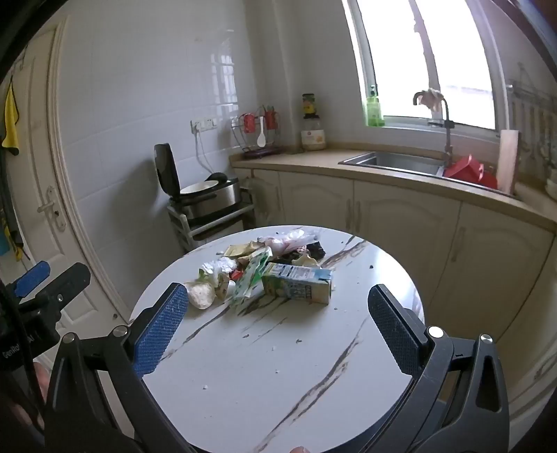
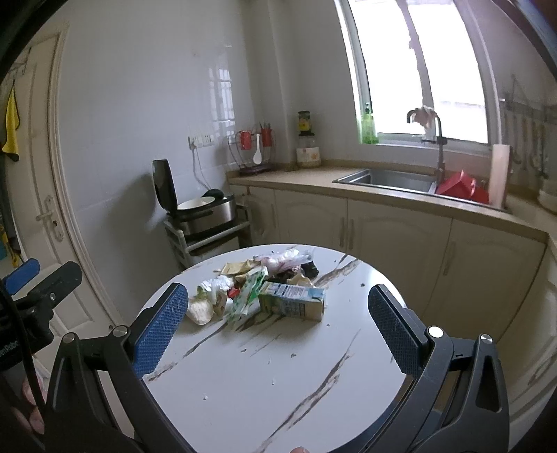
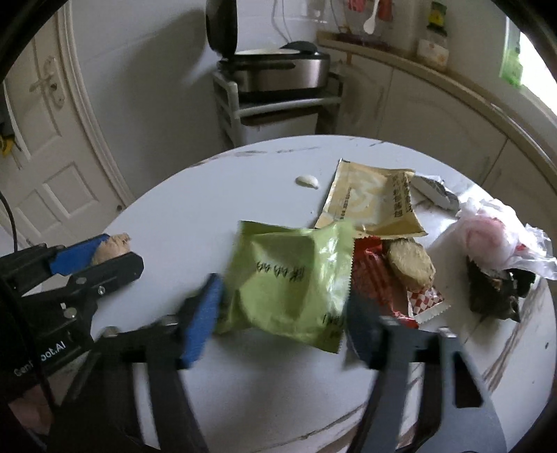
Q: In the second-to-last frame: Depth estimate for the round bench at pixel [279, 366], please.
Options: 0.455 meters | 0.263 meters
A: 0.263 meters
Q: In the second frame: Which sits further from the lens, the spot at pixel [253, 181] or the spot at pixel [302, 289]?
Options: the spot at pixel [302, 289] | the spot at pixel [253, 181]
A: the spot at pixel [253, 181]
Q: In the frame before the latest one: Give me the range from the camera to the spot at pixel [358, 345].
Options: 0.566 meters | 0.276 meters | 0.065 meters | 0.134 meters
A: 0.276 meters
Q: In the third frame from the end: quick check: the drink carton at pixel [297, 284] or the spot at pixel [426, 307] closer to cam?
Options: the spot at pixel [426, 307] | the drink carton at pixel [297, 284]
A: the drink carton at pixel [297, 284]
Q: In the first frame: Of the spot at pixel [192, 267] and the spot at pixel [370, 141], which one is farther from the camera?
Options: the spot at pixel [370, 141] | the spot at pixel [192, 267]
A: the spot at pixel [370, 141]
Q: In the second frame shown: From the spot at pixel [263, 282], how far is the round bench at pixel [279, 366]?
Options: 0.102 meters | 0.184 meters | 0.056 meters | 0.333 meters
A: 0.184 meters
